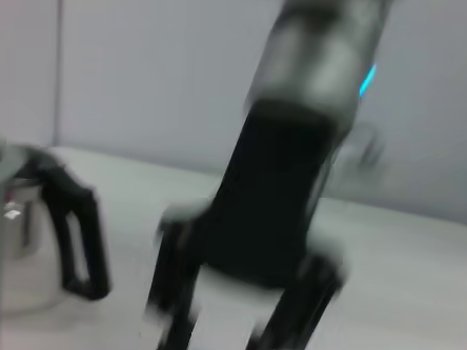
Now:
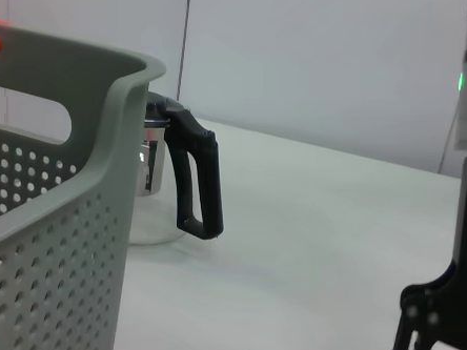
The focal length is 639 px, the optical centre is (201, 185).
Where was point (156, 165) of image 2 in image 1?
[33, 224]
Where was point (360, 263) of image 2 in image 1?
[254, 304]
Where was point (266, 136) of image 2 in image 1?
[155, 164]
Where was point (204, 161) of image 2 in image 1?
[85, 220]
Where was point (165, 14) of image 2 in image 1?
[38, 44]
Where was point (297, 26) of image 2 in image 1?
[177, 53]
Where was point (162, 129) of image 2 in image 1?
[37, 188]
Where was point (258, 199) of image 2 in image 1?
[148, 239]
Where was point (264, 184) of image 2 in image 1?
[154, 221]
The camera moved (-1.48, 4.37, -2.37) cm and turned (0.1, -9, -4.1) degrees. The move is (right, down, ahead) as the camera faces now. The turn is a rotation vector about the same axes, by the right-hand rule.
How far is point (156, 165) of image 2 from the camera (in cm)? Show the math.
Match in image 1: (33, 224)
Lens distortion: small
Without the rotation = (33, 224) rotated by (-0.1, 9, 4.1) degrees = (134, 216)
Disparity in y = 216 - 165 = 51 px
Pixels from centre = 216 - 185 = 31 px
Depth = (focal length · move down - pixels from centre · move ahead) / disparity = (639 · 4.37 - 31 · (-2.37)) / 51 = (2792.43 - (-73.47)) / 51 = 2865.9 / 51 = 56.2 cm
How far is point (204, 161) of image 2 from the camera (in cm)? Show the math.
Match in image 1: (85, 220)
Lens distortion: small
Without the rotation = (85, 220) rotated by (-0.1, 9, 4.1) degrees = (184, 216)
Disparity in y = 216 - 161 = 55 px
Pixels from centre = 216 - 185 = 31 px
Depth = (focal length · move down - pixels from centre · move ahead) / disparity = (639 · 4.37 - 31 · (-2.37)) / 55 = (2792.43 - (-73.47)) / 55 = 2865.9 / 55 = 52.1 cm
